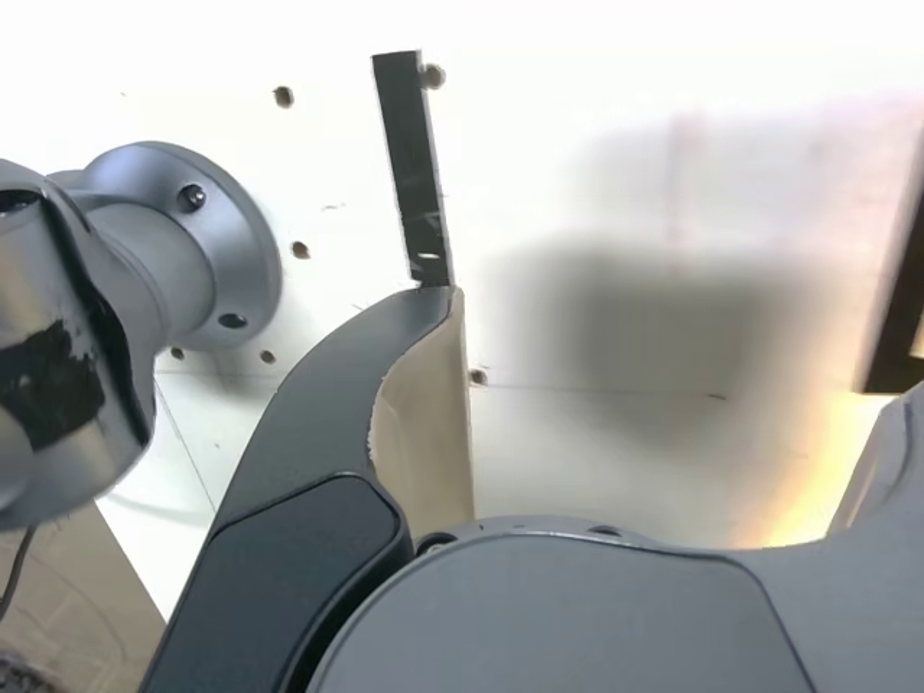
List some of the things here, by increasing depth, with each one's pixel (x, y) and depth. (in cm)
- black tape strip: [52, 391], 18.6 cm
- black tape strip: [406, 120], 22.3 cm

